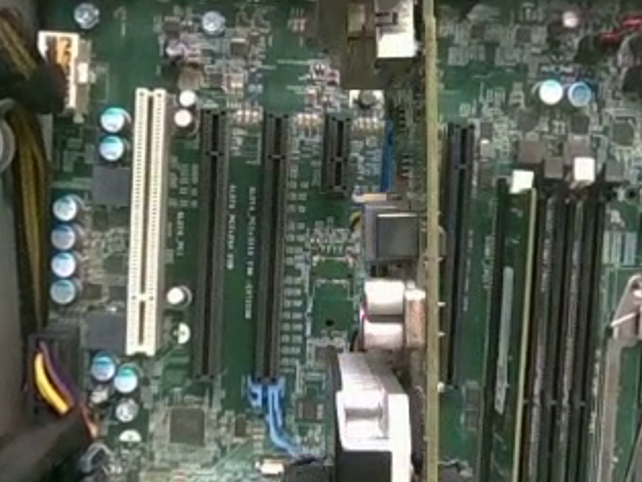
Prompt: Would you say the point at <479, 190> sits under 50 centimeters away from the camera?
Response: Yes.

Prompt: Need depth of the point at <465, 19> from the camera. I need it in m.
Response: Approx. 0.273 meters.

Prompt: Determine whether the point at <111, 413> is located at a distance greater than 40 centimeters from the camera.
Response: No.

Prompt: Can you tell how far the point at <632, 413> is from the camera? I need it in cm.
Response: Approx. 28.1 centimeters.

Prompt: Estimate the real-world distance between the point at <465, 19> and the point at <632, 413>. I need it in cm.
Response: Approx. 14.9 centimeters.

